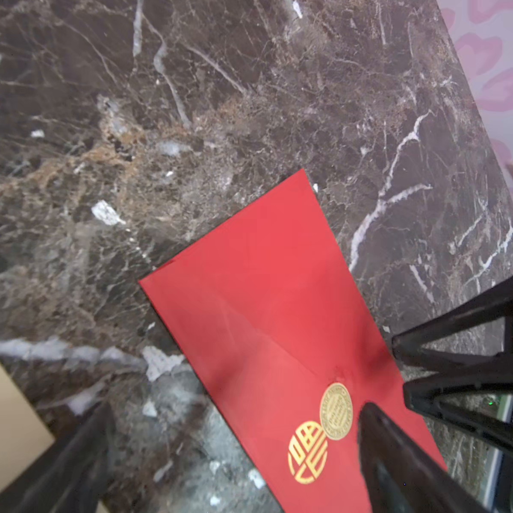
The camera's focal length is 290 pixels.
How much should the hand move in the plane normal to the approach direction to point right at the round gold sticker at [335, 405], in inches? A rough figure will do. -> 2 inches to the right / 2 inches down
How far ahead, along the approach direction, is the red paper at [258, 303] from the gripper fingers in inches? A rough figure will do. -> 2 inches
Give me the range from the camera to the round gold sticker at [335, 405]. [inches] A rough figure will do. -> 6 inches
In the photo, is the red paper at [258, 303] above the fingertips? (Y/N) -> Y
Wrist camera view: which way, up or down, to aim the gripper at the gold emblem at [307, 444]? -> down
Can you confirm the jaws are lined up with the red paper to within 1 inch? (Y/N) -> Y
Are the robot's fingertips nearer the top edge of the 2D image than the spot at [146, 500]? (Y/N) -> Y
